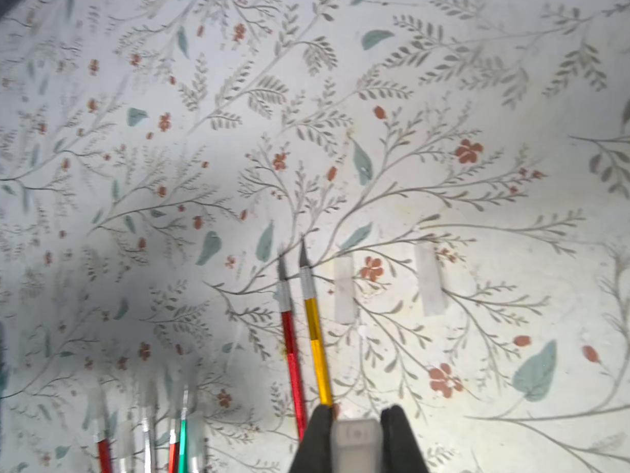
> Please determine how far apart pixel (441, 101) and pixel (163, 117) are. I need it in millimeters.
261 millimetres
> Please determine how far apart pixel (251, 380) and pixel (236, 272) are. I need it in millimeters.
79 millimetres
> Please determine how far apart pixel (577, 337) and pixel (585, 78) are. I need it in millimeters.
124 millimetres
